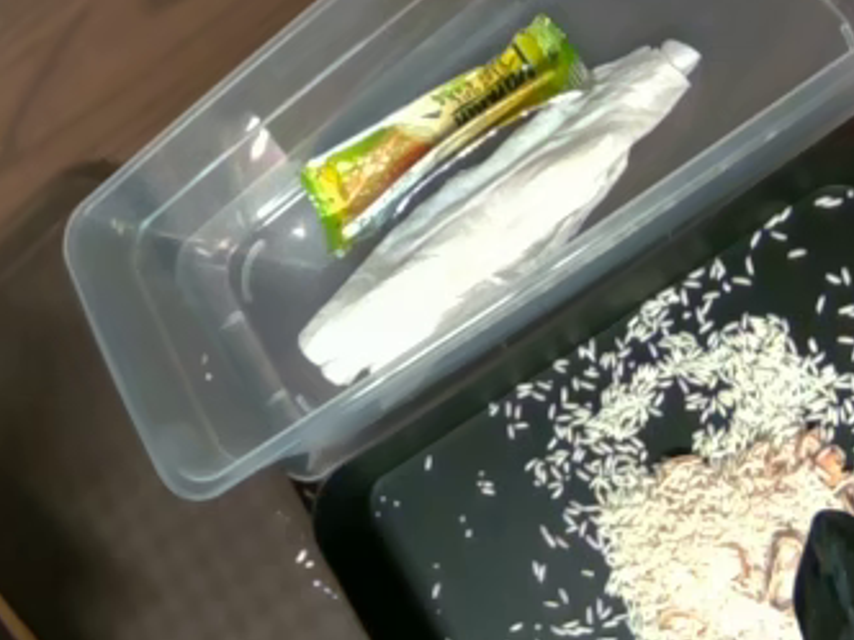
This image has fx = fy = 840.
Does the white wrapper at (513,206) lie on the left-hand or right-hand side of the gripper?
Looks like right.
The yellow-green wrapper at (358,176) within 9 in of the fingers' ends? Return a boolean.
false
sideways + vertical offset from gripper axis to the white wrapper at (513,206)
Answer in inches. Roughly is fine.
You'd move 2 in right and 2 in down.
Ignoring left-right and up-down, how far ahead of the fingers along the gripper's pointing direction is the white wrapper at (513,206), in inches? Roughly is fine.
Close to 10 in.
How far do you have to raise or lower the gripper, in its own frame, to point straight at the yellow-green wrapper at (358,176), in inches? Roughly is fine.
Go 2 in down.
